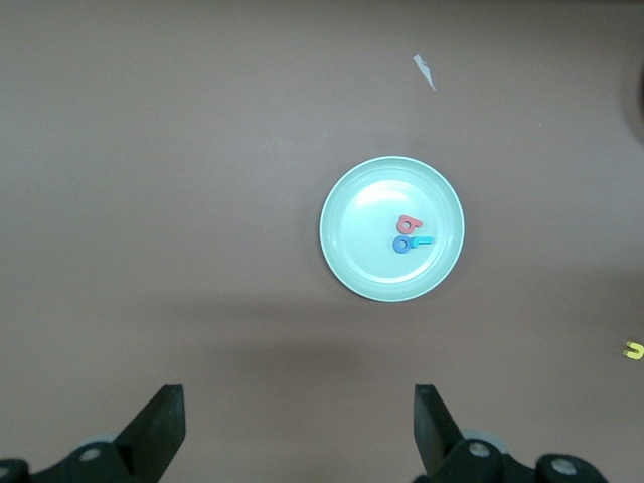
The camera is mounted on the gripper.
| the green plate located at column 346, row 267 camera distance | 546 mm. |
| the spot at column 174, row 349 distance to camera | 556 mm. |
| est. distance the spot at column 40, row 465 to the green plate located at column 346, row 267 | 525 mm. |
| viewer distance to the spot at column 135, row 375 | 556 mm. |
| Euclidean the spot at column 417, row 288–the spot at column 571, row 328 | 252 mm. |
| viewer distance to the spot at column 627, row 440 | 599 mm. |
